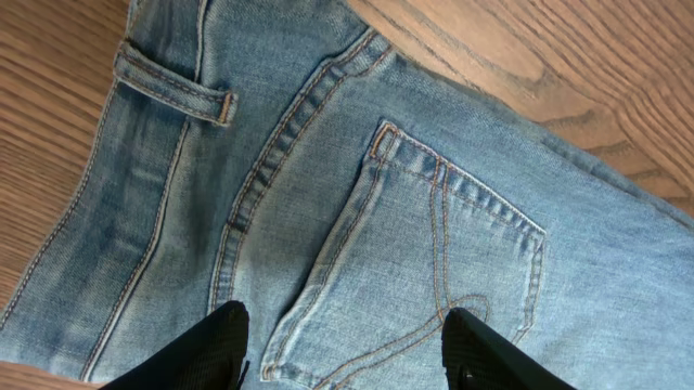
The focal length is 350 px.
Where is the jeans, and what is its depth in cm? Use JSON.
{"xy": [319, 187], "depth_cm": 13.7}
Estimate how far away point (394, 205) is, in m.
0.143
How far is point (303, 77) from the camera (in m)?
0.124
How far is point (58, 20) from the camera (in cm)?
14.1
